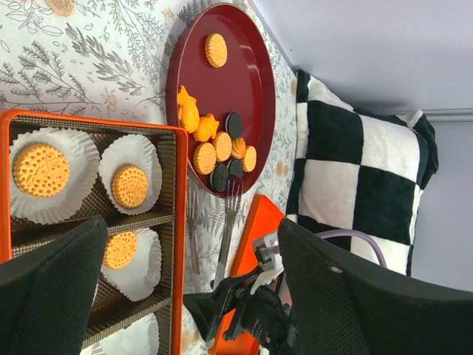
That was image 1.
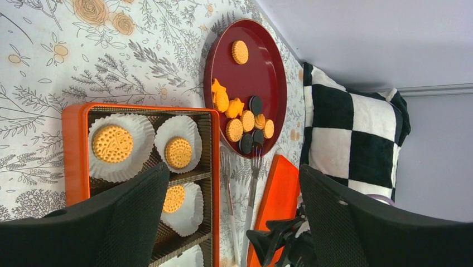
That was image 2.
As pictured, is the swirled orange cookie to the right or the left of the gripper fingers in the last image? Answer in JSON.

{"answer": "left"}

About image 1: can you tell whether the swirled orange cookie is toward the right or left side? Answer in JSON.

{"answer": "left"}

